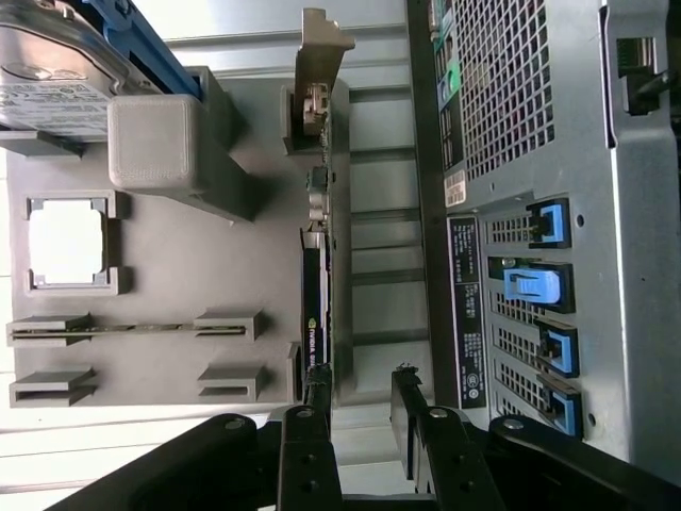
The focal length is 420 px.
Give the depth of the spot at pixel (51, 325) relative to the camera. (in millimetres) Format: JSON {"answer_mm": 242}
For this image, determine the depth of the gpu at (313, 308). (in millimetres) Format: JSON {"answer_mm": 195}
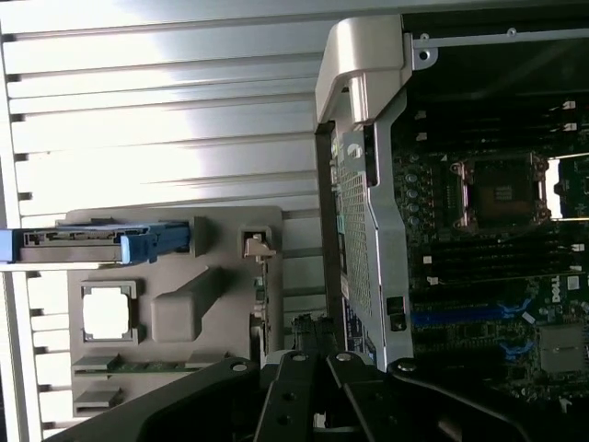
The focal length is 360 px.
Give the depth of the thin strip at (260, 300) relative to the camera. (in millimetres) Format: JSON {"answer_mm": 299}
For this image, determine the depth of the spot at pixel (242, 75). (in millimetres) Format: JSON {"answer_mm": 366}
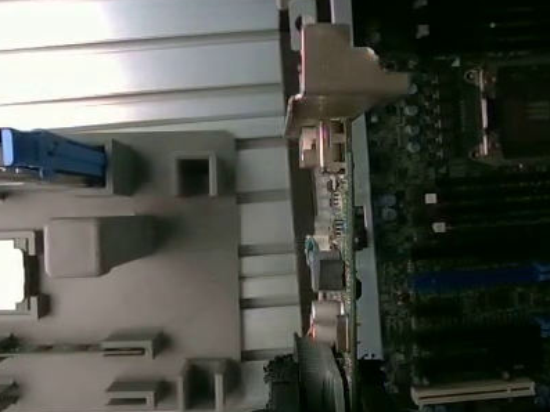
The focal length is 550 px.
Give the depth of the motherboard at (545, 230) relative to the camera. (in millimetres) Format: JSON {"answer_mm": 385}
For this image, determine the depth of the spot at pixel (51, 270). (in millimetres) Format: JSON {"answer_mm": 267}
